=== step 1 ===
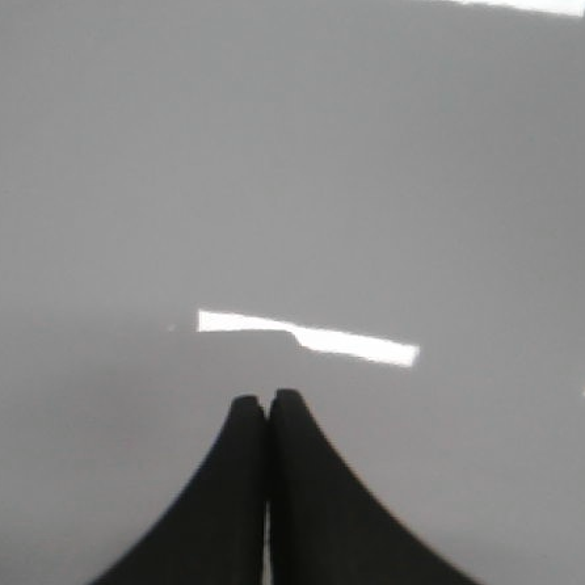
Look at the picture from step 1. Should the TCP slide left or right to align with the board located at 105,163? Should be left.
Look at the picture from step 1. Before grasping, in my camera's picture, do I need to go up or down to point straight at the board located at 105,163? I'd say up.
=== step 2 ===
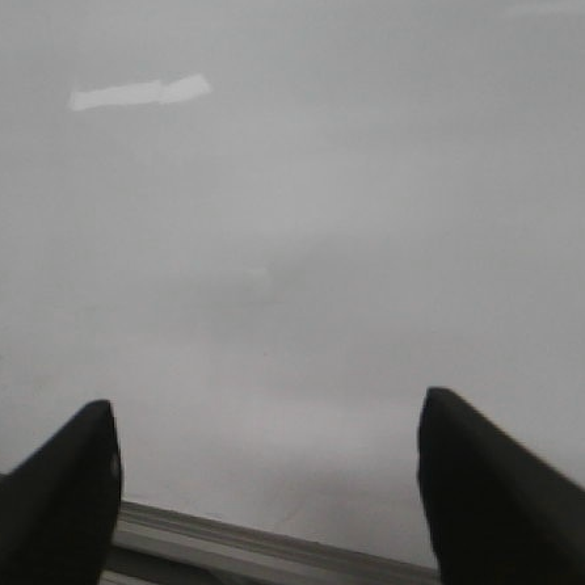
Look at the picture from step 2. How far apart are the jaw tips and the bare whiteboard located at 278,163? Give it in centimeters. Estimated at 10.4 cm.
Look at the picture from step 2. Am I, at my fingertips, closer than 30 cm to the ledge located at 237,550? Yep.
